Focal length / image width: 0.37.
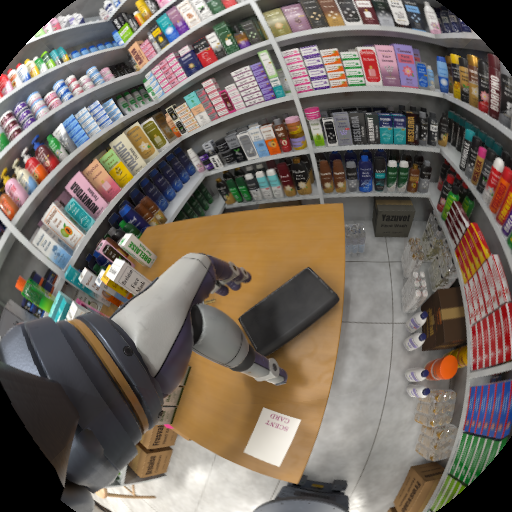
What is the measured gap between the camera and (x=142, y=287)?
33.6 cm

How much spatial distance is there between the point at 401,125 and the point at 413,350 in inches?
43.03

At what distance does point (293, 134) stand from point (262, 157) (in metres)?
0.216

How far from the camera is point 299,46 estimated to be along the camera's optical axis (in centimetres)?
45.8

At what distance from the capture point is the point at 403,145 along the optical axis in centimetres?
58.1

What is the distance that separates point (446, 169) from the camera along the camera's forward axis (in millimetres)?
583

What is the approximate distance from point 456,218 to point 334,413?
3.544 ft

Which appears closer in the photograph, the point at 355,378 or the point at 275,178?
the point at 355,378

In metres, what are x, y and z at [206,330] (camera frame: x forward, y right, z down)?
(0.089, -0.025, 0.038)

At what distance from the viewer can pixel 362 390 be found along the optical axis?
2.158 feet

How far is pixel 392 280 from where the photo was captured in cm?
91.9

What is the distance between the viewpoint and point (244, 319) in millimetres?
297

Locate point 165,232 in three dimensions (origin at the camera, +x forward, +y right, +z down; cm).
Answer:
(63.4, -33.2, -8.6)

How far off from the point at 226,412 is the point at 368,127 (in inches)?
41.71

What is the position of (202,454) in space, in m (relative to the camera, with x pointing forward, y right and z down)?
(0.651, -0.325, 1.205)

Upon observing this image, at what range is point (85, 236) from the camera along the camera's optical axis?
1.627ft

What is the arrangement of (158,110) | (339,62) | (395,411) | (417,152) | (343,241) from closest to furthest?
(343,241)
(339,62)
(395,411)
(417,152)
(158,110)

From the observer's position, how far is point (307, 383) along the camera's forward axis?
22.1 cm

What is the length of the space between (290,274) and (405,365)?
2.996 feet

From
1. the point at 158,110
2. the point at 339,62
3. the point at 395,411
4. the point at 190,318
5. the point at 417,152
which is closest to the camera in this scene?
the point at 190,318

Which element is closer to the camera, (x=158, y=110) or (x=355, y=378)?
(x=355, y=378)

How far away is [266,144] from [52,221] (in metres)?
1.009
